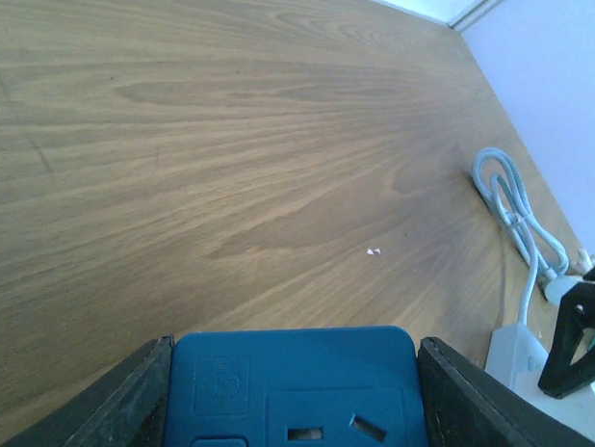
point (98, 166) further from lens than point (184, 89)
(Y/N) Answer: N.
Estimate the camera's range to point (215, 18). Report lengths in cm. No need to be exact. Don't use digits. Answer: Twenty-six centimetres.
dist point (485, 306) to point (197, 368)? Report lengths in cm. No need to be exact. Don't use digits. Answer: Thirty-four centimetres.
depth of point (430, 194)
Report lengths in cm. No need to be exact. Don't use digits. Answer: Thirty-seven centimetres.
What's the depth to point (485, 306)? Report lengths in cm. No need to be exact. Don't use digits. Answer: Thirty-five centimetres.
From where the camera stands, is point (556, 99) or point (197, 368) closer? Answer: Point (197, 368).
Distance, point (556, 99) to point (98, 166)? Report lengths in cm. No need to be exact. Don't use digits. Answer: Eighty-four centimetres.
